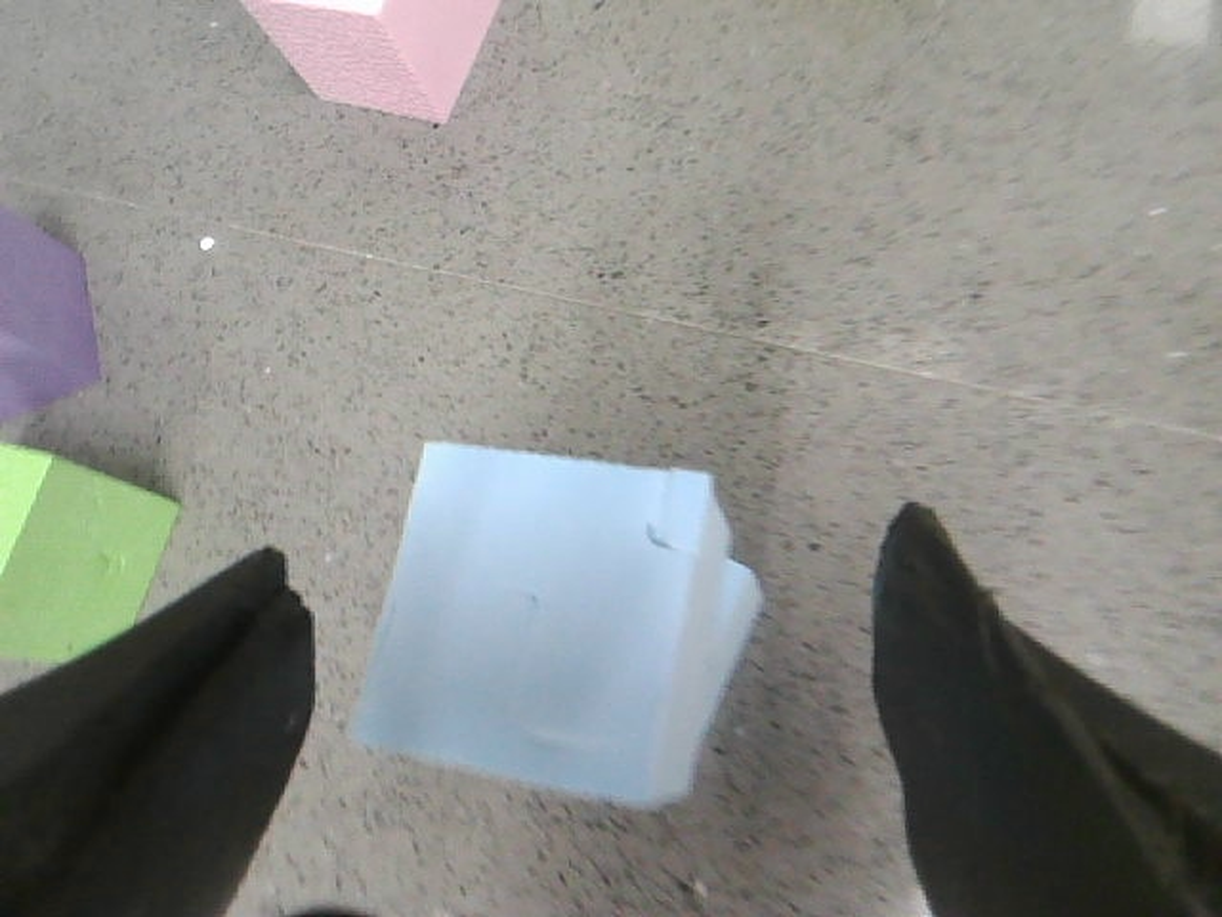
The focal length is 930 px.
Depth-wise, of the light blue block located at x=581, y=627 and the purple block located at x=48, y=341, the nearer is the light blue block.
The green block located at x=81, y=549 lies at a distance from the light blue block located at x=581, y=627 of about 202 millimetres.
